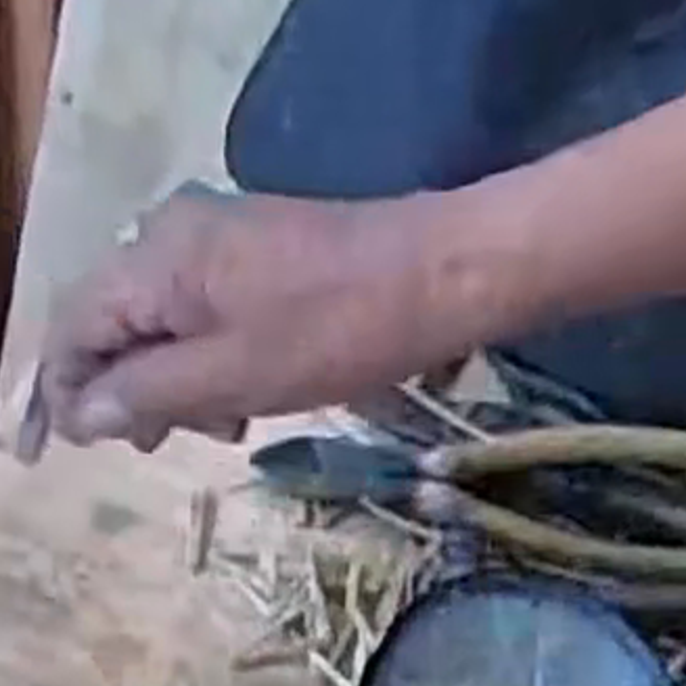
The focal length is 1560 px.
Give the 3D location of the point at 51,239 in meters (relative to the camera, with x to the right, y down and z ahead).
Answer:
(-0.143, -0.051, 0.759)

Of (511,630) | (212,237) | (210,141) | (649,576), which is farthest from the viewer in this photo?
(210,141)

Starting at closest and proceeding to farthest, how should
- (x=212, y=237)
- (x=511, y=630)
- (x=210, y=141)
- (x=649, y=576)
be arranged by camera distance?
1. (x=212, y=237)
2. (x=511, y=630)
3. (x=649, y=576)
4. (x=210, y=141)

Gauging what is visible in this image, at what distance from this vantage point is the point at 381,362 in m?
0.413

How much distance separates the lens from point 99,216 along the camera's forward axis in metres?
0.756

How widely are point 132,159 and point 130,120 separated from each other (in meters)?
0.019

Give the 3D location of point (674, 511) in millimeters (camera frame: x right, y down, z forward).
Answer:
(112, 58, 543)

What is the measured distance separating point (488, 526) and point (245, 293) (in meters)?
0.165

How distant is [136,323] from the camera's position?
42.7 centimetres

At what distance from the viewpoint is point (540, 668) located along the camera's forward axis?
0.475 meters

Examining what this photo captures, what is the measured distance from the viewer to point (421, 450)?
1.792ft

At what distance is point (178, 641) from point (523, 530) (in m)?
0.123

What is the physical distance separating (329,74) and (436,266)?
19.9 centimetres

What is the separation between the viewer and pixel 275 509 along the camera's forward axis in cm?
54.2

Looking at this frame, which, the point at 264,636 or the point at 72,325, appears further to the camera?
the point at 264,636

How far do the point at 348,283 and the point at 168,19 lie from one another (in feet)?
1.123

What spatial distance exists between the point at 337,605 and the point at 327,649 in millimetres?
21

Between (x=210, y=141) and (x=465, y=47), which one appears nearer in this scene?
(x=465, y=47)

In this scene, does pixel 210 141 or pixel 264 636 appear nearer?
pixel 264 636

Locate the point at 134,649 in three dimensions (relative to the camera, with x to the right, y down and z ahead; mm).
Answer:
(-67, 100, 499)

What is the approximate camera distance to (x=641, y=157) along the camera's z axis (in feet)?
1.305

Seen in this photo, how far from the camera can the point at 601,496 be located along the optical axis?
1.788 feet

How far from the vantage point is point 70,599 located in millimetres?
511
